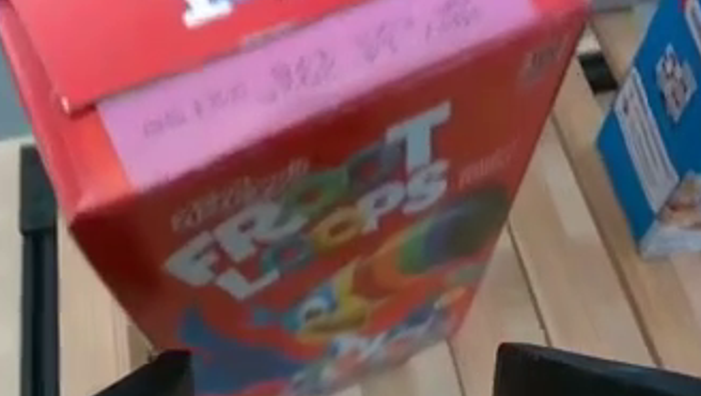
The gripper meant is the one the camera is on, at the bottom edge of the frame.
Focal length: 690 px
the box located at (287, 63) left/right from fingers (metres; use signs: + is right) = -0.009
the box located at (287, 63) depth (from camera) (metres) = 0.085
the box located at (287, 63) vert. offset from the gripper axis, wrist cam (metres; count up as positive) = 0.049
